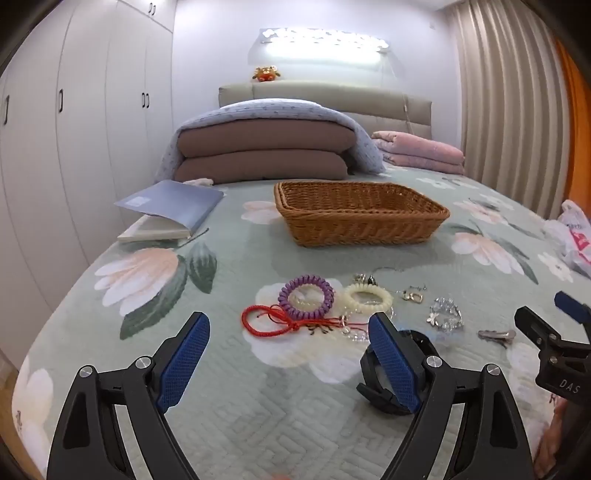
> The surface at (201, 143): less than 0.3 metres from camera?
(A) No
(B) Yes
A
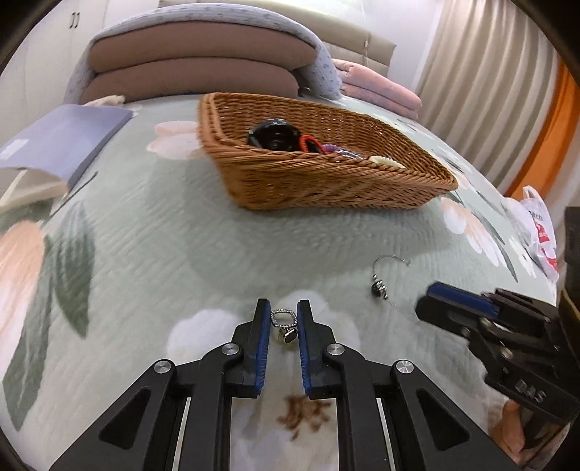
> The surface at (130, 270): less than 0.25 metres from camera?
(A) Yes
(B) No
A
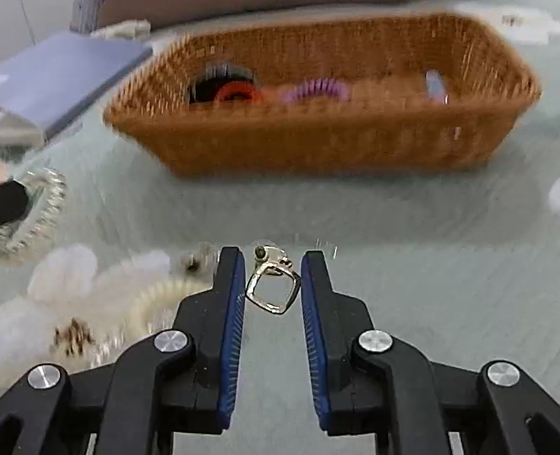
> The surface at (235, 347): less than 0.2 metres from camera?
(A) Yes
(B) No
A
